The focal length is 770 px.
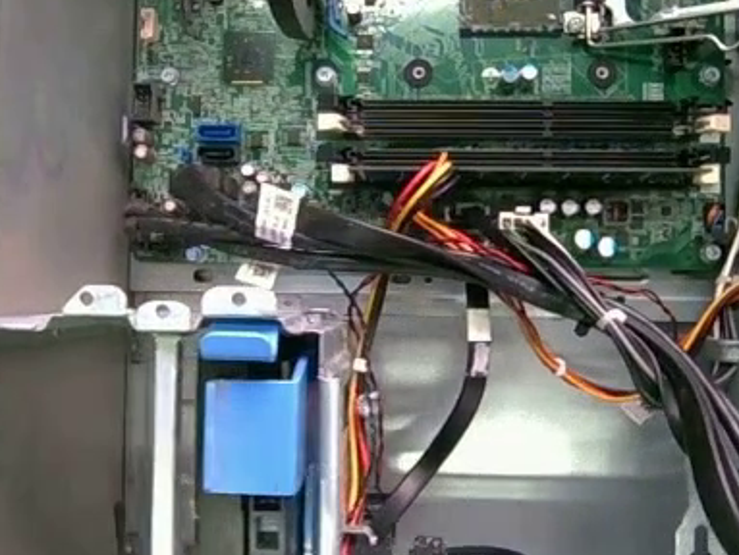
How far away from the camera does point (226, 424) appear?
0.574ft

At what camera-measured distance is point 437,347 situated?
331mm

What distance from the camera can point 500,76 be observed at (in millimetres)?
315

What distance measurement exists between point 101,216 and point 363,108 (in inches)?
4.40

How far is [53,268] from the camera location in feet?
0.822

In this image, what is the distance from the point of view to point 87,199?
0.278 metres

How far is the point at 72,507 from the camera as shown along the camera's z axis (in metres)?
0.269

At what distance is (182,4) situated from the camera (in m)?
0.316

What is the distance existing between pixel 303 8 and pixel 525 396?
0.182 meters

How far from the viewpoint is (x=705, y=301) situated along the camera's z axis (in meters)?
0.311

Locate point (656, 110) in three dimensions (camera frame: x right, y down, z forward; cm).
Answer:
(11.4, -6.6, 30.6)

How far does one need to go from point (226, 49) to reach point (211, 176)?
7.8cm

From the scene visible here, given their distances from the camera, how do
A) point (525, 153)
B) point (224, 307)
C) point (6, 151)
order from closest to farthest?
point (224, 307) → point (6, 151) → point (525, 153)

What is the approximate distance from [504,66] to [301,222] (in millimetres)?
126

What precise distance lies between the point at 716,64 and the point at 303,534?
25.0cm

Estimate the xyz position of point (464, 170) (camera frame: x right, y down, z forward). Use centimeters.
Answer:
(3.5, -4.0, 28.7)

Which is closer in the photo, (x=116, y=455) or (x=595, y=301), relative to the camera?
(x=595, y=301)

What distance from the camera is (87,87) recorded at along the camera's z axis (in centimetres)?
27.6

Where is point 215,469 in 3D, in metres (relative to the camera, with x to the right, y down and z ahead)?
(-0.035, 0.044, 0.175)

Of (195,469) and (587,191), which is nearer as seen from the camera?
(195,469)

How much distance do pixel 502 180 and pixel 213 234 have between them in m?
0.116

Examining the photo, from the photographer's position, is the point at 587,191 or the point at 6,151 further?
the point at 587,191

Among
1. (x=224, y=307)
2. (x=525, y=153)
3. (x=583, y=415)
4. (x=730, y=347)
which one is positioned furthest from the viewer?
(x=583, y=415)
